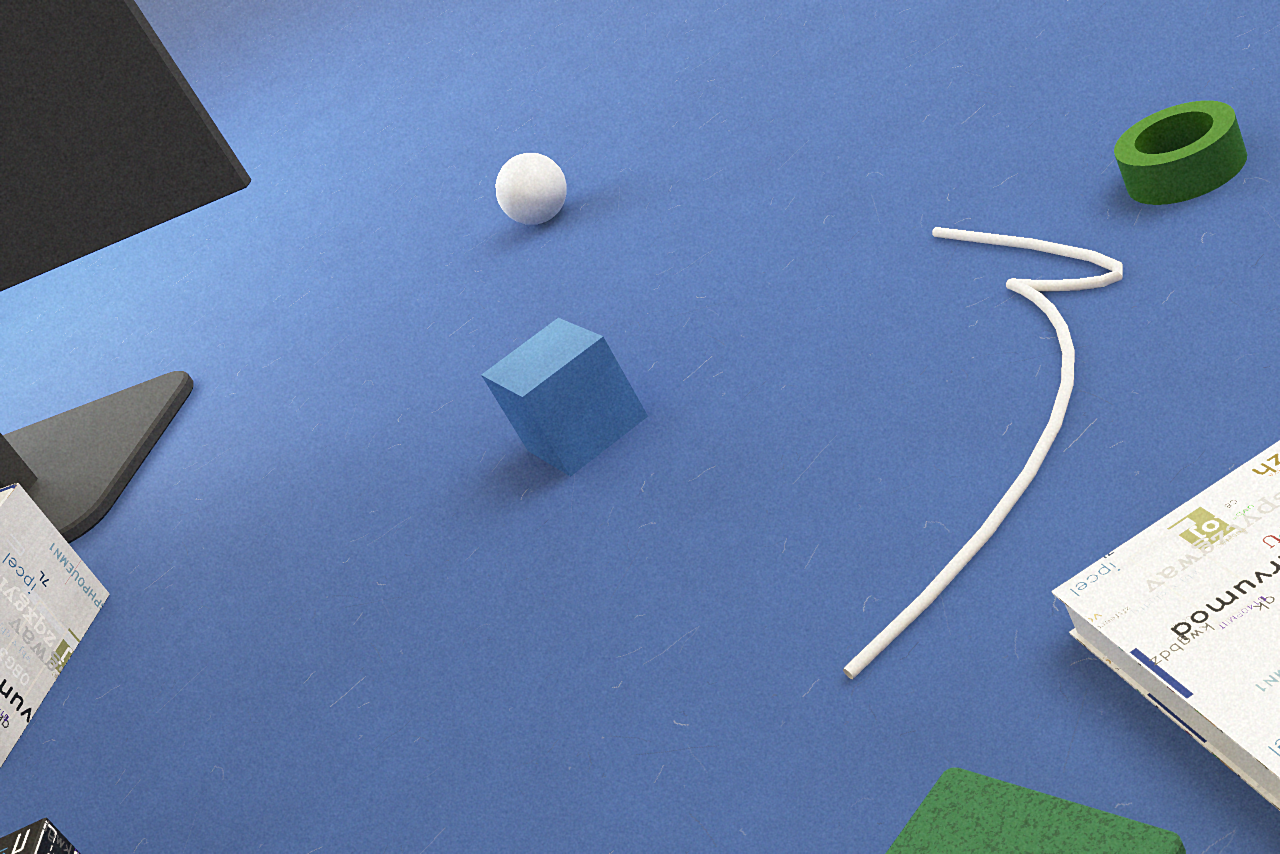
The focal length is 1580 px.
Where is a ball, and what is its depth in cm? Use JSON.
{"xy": [531, 188], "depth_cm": 92.9}
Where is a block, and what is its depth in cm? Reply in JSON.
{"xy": [565, 395], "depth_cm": 67.9}
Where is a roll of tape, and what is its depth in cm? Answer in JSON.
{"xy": [1184, 165], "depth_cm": 63.2}
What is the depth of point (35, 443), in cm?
103.0
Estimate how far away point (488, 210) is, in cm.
102.2
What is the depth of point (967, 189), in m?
0.737
